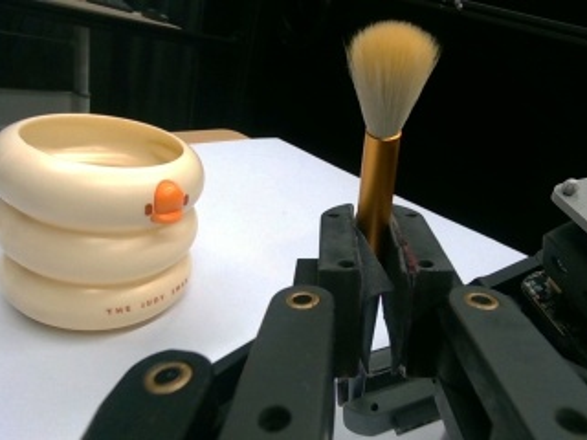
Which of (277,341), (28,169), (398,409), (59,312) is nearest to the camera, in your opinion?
(277,341)

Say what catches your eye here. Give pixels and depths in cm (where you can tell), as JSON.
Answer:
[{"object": "bristles", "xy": [391, 74]}, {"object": "gold ferrule", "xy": [378, 184], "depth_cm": 9.3}]

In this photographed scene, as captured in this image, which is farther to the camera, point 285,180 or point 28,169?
point 285,180

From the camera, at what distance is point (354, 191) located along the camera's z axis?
0.53 m

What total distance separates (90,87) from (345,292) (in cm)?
183.4

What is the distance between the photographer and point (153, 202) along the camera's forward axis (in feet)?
0.65

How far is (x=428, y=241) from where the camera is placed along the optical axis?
3.46 inches

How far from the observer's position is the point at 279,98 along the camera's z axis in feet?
5.00

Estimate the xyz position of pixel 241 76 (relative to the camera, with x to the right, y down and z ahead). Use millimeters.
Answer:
(-199, -560, 1562)

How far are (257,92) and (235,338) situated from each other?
1.48m

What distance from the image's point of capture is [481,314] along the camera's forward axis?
0.211 feet

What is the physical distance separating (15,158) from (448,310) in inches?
7.79

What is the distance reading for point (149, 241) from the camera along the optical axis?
0.21 m

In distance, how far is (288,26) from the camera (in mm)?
1439

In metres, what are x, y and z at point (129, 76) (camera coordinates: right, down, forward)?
(-0.706, -0.625, 1.777)

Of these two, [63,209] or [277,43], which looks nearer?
[63,209]

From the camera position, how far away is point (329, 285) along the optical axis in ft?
0.26

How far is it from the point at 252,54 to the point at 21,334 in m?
1.47
